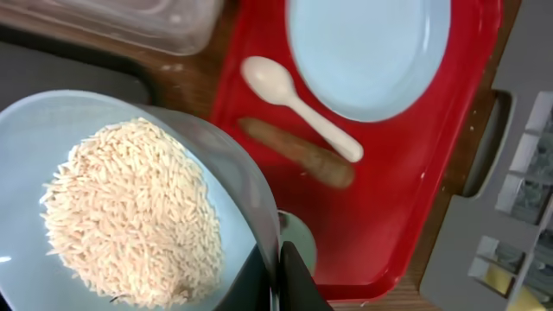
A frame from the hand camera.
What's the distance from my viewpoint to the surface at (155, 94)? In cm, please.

21.9

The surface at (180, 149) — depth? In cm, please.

11.3

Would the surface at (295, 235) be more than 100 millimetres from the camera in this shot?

Yes.

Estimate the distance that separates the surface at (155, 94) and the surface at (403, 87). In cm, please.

24.7

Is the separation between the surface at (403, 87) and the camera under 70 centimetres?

Yes.

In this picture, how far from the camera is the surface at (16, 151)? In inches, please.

3.7

